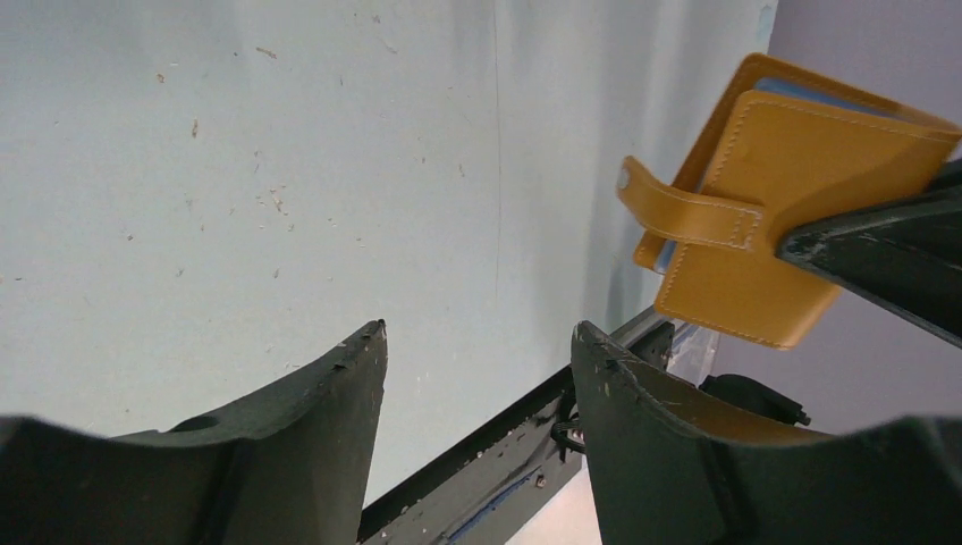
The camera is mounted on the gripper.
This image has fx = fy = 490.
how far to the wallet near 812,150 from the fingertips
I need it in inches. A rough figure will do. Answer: 6 inches
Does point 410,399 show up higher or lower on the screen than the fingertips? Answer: lower
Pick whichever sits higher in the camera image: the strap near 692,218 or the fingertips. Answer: the strap near 692,218
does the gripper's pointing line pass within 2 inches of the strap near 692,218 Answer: no
